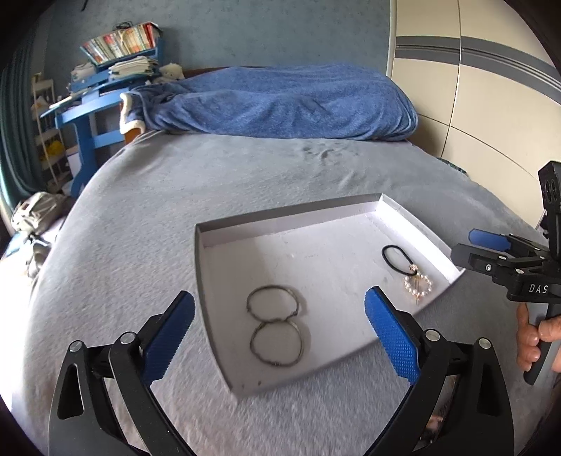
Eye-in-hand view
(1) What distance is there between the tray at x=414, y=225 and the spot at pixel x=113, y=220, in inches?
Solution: Around 19.0 in, point to point.
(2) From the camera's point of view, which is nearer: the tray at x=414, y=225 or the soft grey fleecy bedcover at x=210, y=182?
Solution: The nearer one is the tray.
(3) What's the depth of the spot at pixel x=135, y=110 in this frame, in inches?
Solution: Around 24.1 in.
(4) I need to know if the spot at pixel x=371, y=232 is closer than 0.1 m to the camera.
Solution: no
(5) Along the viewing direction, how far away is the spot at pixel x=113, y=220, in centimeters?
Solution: Roughly 28.5 cm from the viewpoint.
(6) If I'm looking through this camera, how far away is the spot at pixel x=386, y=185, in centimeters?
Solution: Estimated at 46.8 cm.
